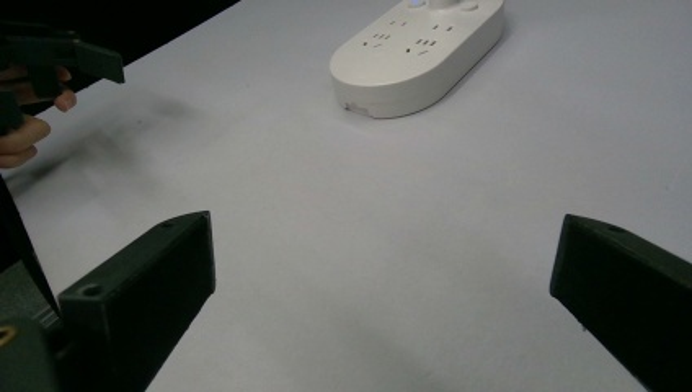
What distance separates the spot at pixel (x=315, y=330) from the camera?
0.175 metres
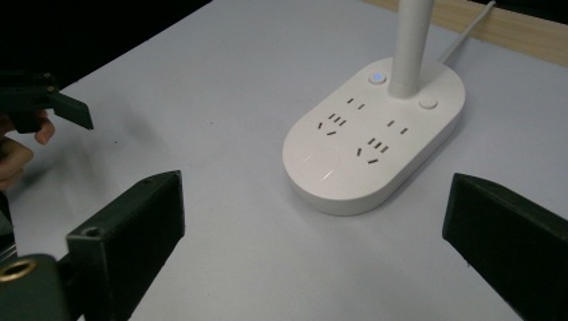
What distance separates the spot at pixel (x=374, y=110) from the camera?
0.252 metres
